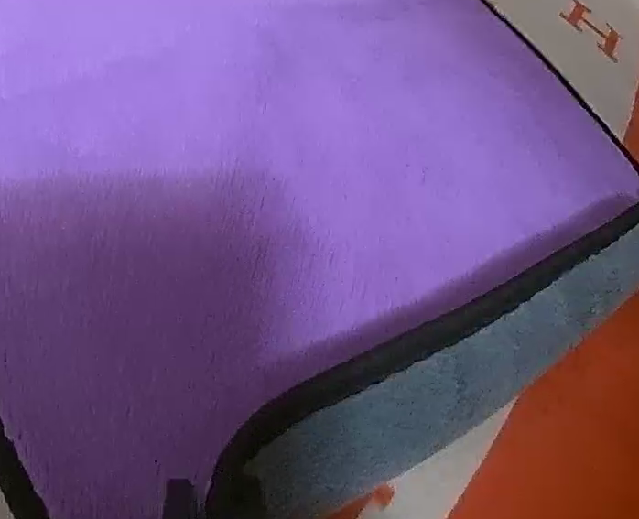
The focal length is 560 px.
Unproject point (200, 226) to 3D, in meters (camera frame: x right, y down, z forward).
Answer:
(-0.036, -0.010, 0.169)

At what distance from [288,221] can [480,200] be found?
75 mm

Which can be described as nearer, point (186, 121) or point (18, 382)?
point (18, 382)

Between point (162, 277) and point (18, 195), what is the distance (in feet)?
0.183

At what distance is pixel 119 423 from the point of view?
134mm

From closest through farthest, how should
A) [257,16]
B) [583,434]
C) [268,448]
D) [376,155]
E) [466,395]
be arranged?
[268,448]
[466,395]
[583,434]
[376,155]
[257,16]

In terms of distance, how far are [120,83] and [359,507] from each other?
163 mm

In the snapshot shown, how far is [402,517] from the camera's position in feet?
0.476

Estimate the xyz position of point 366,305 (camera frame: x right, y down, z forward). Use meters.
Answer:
(0.014, 0.013, 0.170)

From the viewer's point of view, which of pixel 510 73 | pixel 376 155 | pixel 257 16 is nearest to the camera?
pixel 376 155

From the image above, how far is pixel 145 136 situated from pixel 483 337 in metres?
0.125

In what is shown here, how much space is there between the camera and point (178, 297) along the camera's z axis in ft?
0.511

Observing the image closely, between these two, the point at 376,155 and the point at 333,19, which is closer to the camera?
the point at 376,155

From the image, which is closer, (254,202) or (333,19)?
(254,202)

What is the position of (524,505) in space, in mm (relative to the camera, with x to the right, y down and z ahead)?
(67, 72, 156)

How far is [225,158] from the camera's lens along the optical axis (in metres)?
0.184

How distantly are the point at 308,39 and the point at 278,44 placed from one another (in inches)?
0.55

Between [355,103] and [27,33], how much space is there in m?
0.135

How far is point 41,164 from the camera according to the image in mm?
167

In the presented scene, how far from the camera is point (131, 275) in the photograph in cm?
15.5

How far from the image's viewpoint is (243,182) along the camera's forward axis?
0.181 m

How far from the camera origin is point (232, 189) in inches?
7.02

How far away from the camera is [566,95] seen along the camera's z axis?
26.1 cm
